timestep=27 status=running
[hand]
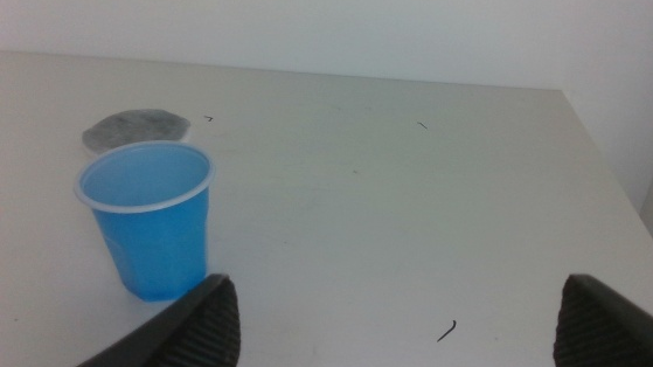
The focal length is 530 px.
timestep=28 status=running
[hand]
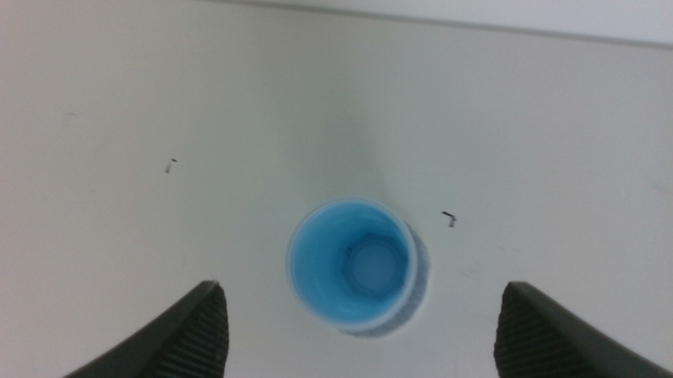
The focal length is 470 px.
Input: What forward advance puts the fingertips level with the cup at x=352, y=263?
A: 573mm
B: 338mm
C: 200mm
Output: C
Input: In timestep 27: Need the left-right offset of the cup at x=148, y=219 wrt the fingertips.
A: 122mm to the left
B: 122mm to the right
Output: A
